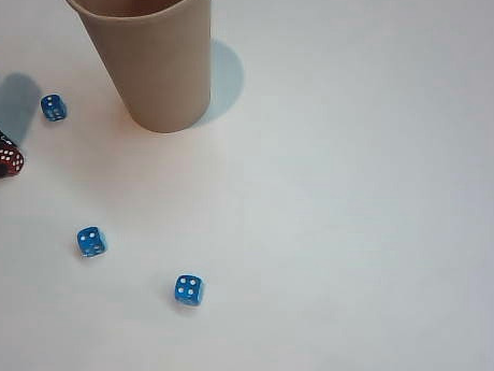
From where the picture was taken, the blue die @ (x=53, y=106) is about 30cm away.
